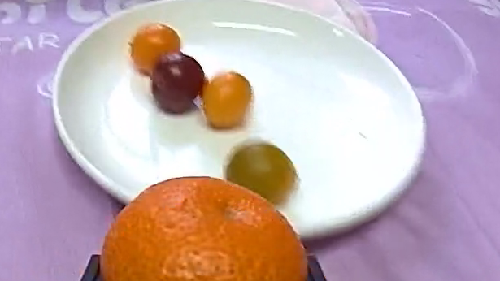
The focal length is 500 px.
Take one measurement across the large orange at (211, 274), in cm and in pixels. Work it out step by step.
True size: about 4.3 cm
Edges: (101, 274), (306, 274)
Apparent size = 306 - 101 = 205 px
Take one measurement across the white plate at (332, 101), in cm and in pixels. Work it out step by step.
True size: about 24.9 cm
Edges: (56, 74), (424, 146)
Apparent size = sqrt((424 - 56)^2 + (146 - 74)^2) = 375 px
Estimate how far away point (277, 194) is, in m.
0.278
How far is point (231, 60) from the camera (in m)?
0.398
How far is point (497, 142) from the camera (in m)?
0.354
